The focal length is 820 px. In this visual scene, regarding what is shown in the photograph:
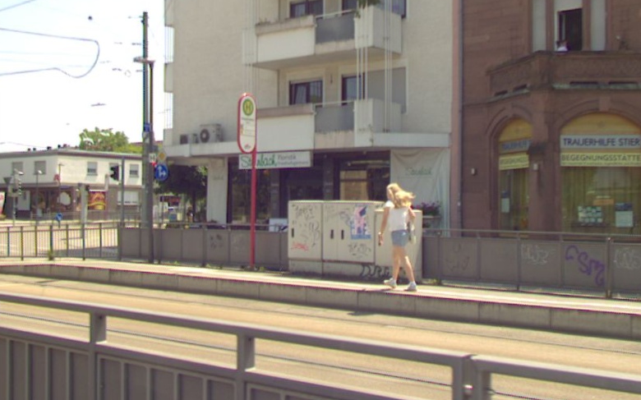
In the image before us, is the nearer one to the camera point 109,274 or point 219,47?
point 109,274

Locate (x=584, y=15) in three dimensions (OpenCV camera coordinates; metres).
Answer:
(7.10, -4.88, 23.00)

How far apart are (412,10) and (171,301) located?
16.2 metres

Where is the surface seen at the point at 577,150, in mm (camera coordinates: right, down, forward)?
(6651, -1263, 22200)

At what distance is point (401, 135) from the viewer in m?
24.9

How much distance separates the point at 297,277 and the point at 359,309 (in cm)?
192

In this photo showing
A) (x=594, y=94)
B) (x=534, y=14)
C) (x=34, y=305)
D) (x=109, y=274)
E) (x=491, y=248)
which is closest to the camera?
(x=34, y=305)

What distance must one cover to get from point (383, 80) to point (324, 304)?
603 inches

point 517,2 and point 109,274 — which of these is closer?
point 109,274

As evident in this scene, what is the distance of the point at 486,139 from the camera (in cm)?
2470

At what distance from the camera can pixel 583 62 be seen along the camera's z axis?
2202 centimetres

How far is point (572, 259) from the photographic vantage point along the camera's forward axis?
1327cm

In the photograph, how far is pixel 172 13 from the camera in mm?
33810

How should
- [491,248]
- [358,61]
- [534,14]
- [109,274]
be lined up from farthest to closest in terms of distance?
[358,61] → [534,14] → [109,274] → [491,248]

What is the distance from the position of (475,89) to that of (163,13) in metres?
15.3

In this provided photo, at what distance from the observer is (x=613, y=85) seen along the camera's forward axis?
21.9 metres

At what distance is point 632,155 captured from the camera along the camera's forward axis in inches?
873

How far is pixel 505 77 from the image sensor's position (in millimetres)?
23663

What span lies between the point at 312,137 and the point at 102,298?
14.2 meters

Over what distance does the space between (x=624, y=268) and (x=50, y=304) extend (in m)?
8.60

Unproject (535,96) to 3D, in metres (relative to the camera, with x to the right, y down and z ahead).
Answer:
(5.51, -2.61, 21.87)

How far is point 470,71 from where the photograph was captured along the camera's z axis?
2493 centimetres

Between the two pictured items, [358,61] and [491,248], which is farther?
[358,61]
